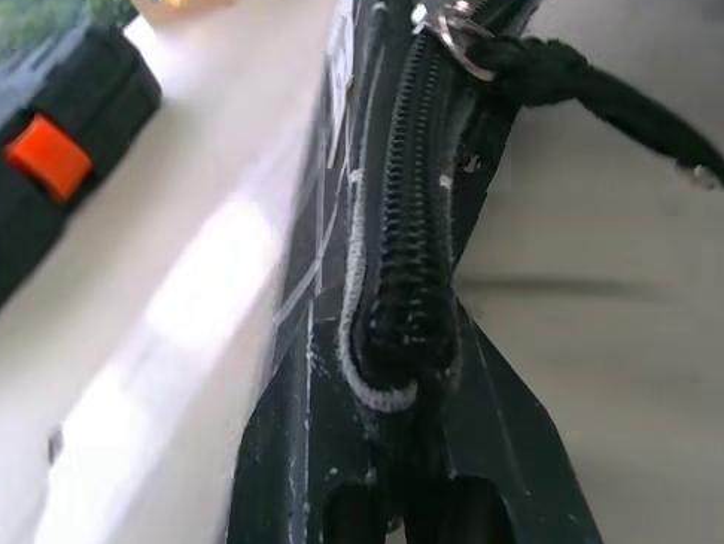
[request] Which one is deeper in the image, the spot at column 259, row 60 or the black zipper @ column 402, row 249?
[reply] The spot at column 259, row 60
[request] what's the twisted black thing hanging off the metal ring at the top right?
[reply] it looks like a cord attached to a zipper pull.
[request] Is the spot at column 435, row 245 less than 11 cm away from where the picture was taken?
[reply] Yes
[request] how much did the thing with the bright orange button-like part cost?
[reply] i can't tell its price from the photo.
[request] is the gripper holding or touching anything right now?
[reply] looks like the end of the black zippered item
